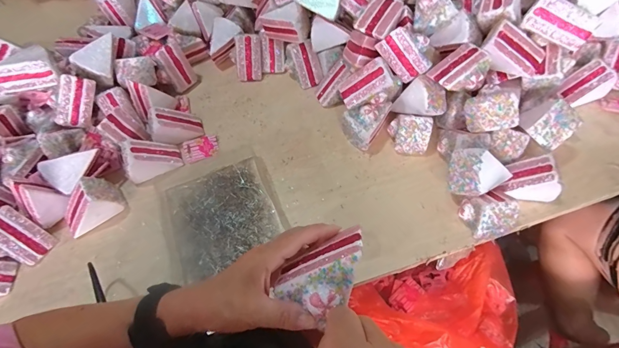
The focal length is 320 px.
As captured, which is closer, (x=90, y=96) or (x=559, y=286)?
(x=90, y=96)

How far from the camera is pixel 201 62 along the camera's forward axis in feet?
2.477

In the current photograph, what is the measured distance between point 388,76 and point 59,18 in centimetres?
102.6

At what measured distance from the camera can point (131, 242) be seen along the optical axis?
1.773 feet

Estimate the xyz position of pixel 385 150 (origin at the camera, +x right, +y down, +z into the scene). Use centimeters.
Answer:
(14.0, -4.4, 59.5)

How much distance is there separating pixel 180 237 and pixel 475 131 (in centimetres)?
50.9

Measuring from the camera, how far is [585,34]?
49.8cm

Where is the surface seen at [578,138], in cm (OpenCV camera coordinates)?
(49.1, -6.5, 58.8)

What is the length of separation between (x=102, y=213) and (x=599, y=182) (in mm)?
834

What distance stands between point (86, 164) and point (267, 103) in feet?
1.132

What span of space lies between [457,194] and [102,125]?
59.3cm

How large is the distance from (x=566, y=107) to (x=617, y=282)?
0.445m

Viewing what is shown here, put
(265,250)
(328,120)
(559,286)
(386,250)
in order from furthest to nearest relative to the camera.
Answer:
(559,286)
(328,120)
(386,250)
(265,250)

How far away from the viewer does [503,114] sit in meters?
0.486

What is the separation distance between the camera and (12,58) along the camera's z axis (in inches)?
22.92

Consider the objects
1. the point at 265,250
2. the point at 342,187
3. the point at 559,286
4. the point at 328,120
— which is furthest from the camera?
the point at 559,286

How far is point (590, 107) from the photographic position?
2.047 feet

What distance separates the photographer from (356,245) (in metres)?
0.265

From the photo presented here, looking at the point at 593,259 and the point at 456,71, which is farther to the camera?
the point at 593,259

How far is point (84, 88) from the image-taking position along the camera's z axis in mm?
596

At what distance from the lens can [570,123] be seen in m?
0.501

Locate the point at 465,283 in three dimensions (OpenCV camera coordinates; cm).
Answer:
(28.8, 20.3, 59.5)
